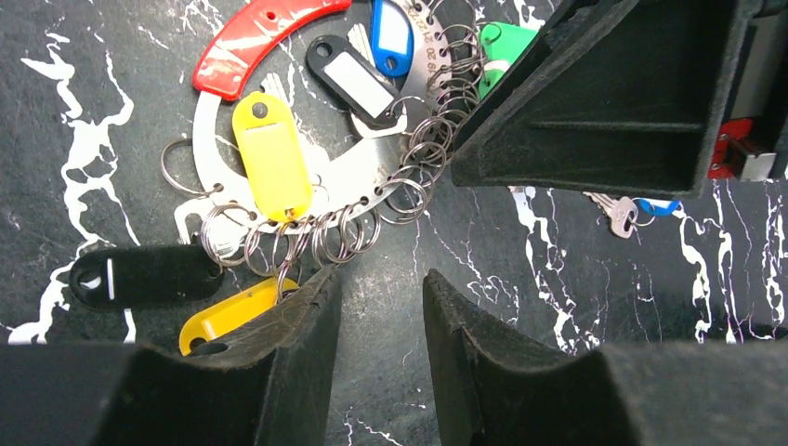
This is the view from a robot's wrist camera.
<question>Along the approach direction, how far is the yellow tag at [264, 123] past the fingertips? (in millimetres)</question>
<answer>44mm</answer>
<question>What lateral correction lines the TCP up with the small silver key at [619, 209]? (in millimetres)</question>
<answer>149mm to the right</answer>
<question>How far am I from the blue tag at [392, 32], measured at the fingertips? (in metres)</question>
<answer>0.114m</answer>
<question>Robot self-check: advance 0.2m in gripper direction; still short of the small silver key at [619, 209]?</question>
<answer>No</answer>
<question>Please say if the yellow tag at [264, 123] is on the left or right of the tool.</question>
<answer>Left</answer>
